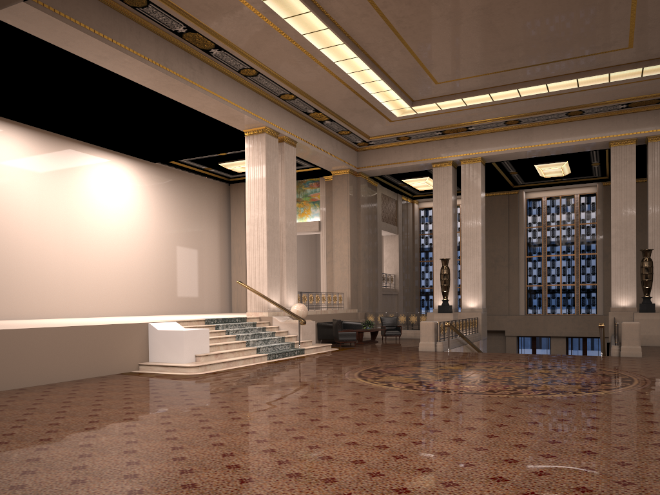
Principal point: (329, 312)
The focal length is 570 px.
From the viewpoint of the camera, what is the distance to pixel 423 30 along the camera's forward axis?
41.9ft

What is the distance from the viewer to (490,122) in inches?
738

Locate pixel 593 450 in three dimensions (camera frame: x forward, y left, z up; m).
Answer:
(5.00, -2.32, -1.21)

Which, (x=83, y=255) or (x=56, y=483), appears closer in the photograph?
(x=56, y=483)

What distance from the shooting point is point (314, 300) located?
62.8 feet

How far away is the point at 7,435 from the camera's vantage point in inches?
230

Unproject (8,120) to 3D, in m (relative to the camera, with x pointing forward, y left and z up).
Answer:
(15.20, 8.60, 5.15)

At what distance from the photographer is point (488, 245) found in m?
26.3

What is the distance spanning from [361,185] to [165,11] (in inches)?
451

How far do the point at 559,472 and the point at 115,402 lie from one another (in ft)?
19.0

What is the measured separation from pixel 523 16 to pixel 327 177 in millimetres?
11138

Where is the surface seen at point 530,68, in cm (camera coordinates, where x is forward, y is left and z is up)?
(1494, -528, 642)

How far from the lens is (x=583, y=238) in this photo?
82.4ft

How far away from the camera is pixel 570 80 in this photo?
15419 mm

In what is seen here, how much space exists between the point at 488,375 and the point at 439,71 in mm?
8945

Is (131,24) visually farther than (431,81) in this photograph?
No

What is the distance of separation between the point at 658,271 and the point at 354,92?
1075 cm

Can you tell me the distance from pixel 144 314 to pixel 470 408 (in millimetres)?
15012

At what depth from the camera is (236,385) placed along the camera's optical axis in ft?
30.3

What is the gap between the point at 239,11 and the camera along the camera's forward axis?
38.1ft

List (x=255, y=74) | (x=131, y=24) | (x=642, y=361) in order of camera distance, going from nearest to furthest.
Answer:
1. (x=131, y=24)
2. (x=642, y=361)
3. (x=255, y=74)

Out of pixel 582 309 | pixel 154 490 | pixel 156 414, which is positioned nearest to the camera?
pixel 154 490

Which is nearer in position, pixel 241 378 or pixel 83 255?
pixel 241 378
